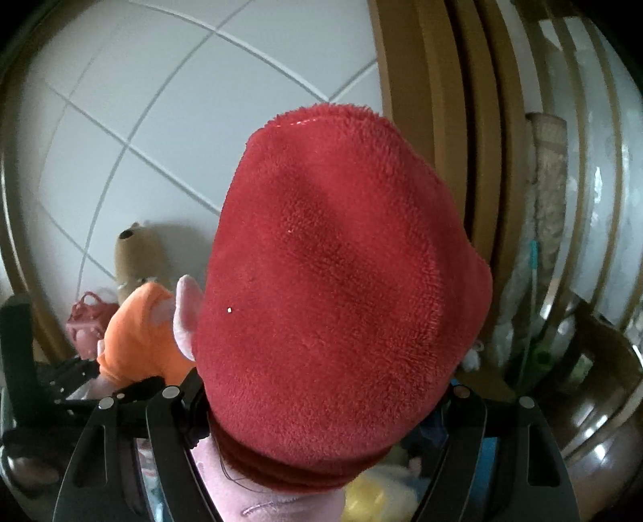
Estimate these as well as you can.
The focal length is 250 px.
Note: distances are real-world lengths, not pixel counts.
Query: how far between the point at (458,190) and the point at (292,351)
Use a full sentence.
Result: A straight line from the point at (458,190) to the point at (292,351) would be 64.3 cm long.
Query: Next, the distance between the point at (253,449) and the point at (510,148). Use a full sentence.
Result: The actual distance between the point at (253,449) and the point at (510,148) is close to 84.2 cm.
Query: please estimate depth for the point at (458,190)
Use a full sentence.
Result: In camera coordinates, the point at (458,190) has a depth of 53.5 cm.
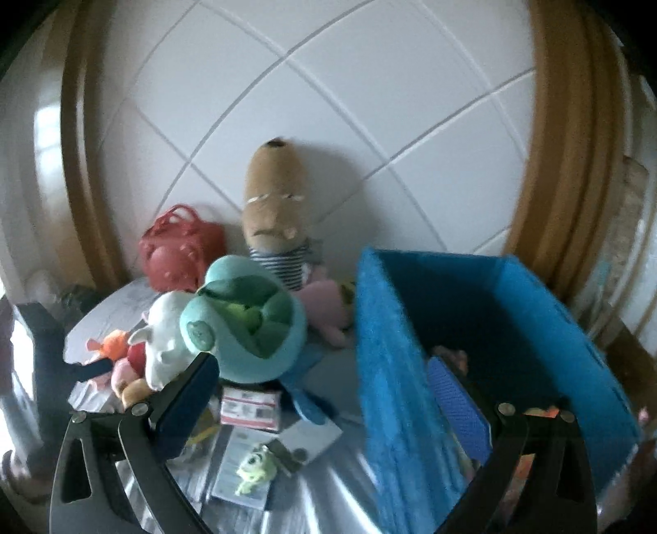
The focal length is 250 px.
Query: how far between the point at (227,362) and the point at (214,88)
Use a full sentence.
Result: A straight line from the point at (227,362) to the point at (214,88) would be 70.6 cm long.
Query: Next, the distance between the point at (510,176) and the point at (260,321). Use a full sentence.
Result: The actual distance between the point at (510,176) and the point at (260,321) is close to 84.0 cm.
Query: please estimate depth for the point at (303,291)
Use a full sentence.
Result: In camera coordinates, the point at (303,291) has a depth of 65.6 cm.
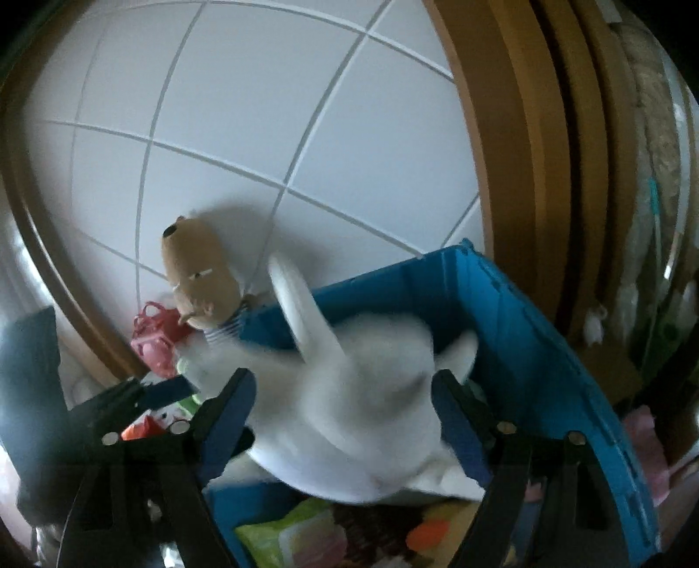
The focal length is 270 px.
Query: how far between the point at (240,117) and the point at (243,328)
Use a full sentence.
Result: A straight line from the point at (240,117) to the point at (243,328) would be 46.7 cm long.
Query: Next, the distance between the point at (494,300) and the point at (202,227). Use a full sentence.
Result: The actual distance between the point at (494,300) and the point at (202,227) is close to 65.0 cm.
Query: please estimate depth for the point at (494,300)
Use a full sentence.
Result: In camera coordinates, the point at (494,300) has a depth of 31.9 cm.
